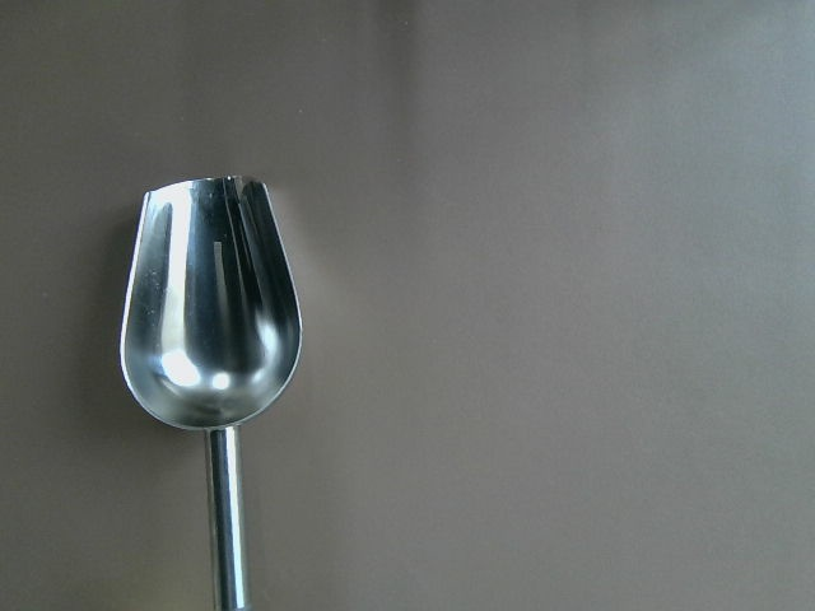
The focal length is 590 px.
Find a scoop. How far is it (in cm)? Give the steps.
Location: (209, 318)
Endpoints: (126, 381), (275, 399)
Span in the image = √((275 − 126)² + (399 − 381)²) = 150 px
True span ≈ 7.8 cm
Distance from the camera = focal length × true span ÷ span in the image = 590 × 7.8 ÷ 150 = 30.7 cm
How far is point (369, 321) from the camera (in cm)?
35.6
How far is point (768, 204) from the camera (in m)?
0.357
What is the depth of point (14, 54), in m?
0.357
